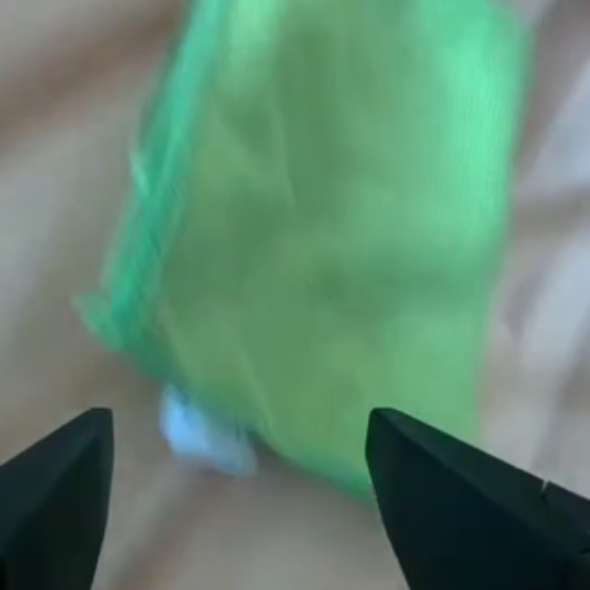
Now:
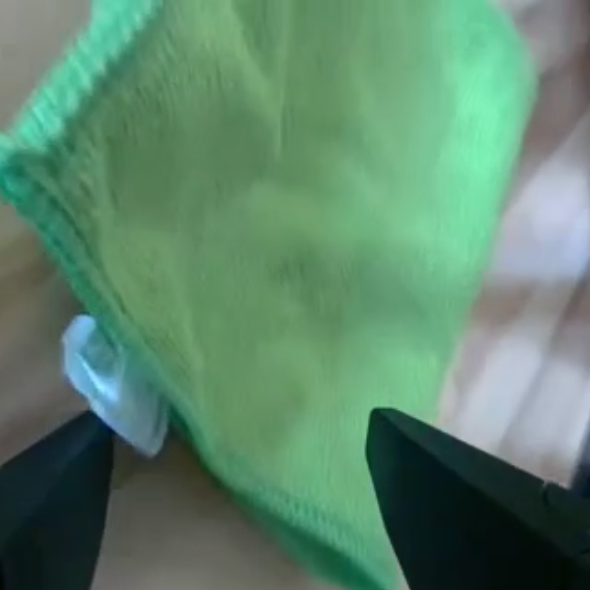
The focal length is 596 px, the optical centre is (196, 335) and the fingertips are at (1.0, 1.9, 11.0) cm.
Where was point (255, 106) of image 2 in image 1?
[264, 195]
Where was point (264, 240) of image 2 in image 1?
[297, 276]
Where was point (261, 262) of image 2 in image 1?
[298, 293]
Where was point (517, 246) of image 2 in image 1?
[561, 162]
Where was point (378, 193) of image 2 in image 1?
[388, 198]
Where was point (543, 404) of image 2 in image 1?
out of view
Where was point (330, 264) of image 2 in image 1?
[357, 272]
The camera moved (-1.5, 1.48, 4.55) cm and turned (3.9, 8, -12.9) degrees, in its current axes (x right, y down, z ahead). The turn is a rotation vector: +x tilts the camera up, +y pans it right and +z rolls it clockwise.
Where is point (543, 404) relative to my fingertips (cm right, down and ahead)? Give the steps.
Same point in image 1: out of view, so can't triangulate
Depth ≈ 29.4 cm
Right of the camera ≈ 17.3 cm
Down from the camera ≈ 3.4 cm
From the fingertips = (right, down, depth) - fingertips = (17.3, 3.4, 29.4) - (1.0, 1.9, 11.0) = (16.3, 1.5, 18.4) cm
Between the fingers? no
